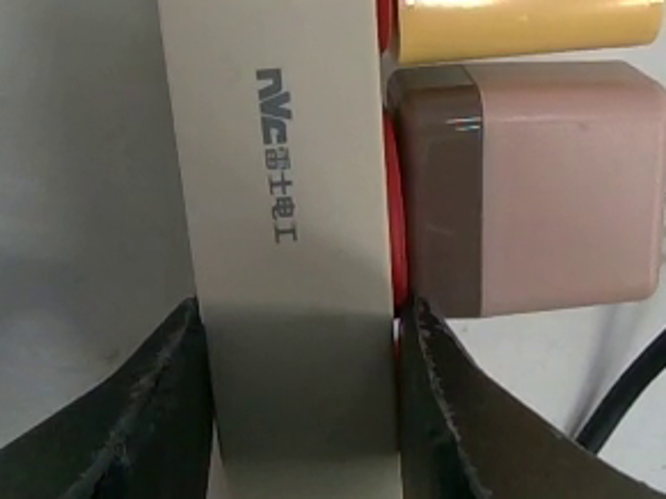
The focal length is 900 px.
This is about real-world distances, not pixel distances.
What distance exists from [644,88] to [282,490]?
0.279 feet

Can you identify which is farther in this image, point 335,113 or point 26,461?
point 335,113

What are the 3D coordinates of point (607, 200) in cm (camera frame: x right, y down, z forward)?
(4.4, -0.8, 14.3)

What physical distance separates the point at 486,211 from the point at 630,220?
0.97 inches

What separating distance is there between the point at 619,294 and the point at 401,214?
42mm

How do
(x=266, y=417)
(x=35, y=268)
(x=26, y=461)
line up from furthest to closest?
1. (x=35, y=268)
2. (x=266, y=417)
3. (x=26, y=461)

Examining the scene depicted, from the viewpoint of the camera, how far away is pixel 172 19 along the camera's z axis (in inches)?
4.35

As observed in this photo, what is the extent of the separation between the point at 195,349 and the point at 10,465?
0.042 meters

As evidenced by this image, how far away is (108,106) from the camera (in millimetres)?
154

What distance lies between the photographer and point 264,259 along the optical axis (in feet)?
0.411

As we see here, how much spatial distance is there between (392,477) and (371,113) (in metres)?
0.059

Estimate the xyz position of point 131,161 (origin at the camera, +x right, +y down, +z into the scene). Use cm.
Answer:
(-3.6, -1.6, 15.9)

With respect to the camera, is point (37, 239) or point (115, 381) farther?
point (37, 239)

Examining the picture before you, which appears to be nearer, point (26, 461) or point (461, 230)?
point (26, 461)

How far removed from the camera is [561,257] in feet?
0.480

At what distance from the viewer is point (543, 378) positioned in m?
0.239

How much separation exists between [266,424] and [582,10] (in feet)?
0.255

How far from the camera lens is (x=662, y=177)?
0.472 feet

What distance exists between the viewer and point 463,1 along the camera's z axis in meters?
0.126

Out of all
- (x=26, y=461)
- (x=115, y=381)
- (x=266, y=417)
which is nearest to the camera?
(x=26, y=461)

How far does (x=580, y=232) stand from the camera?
0.474ft

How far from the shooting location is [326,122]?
0.388 feet

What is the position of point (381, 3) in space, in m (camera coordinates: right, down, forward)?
(0.007, -0.035, 0.123)
